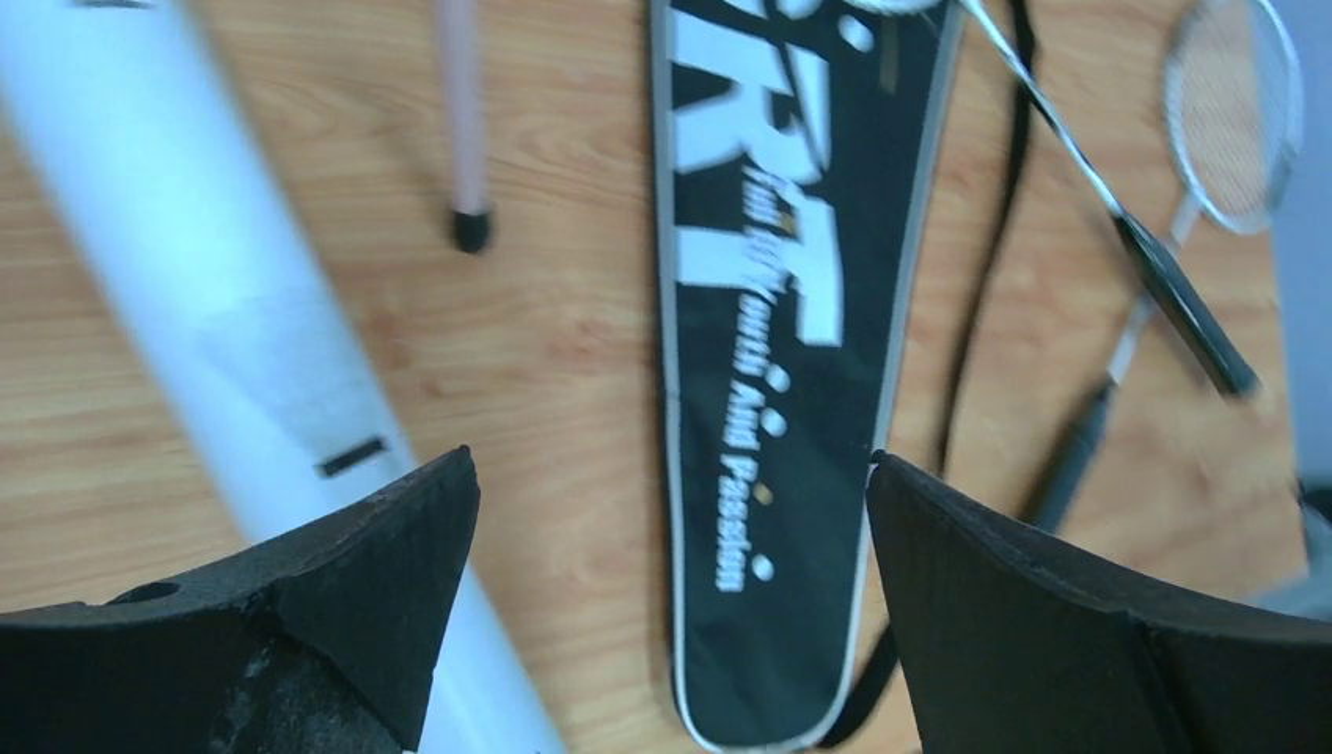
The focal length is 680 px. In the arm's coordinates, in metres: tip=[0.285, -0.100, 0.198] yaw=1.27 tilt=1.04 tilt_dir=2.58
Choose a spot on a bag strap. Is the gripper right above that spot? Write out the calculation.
Bag strap: at (875, 674)
Where the gripper would land: (507, 453)
Gap right in the picture ~ 0.220 m
Gap up in the picture ~ -0.130 m
Picture right, in the arm's axes = (cos(yaw), sin(yaw)) = (cos(1.27), sin(1.27)) = (0.296, 0.955)
Picture up, in the arm's axes = (-sin(yaw), cos(yaw)) = (-0.955, 0.296)
Move = gap right * picture right + gap up * picture up = 0.220 * (0.296, 0.955) + (-0.130) * (-0.955, 0.296) = (0.189, 0.172) m
Target = tip + move = (0.285, -0.100) + (0.189, 0.172) = (0.474, 0.072) m
Distance to move = sqrt(0.189**2 + 0.172**2) = 0.256 m
Lined up (within 0.02 m)? 0.256 >= 0.02, so no
